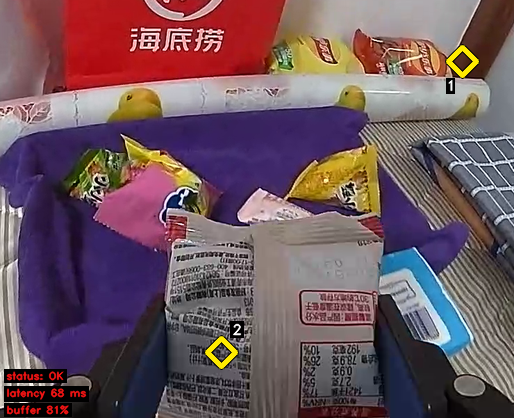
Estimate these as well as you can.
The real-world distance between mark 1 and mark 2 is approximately 812 millimeters.
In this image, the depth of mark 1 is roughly 727 millimeters.
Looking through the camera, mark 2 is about 103 millimeters away.
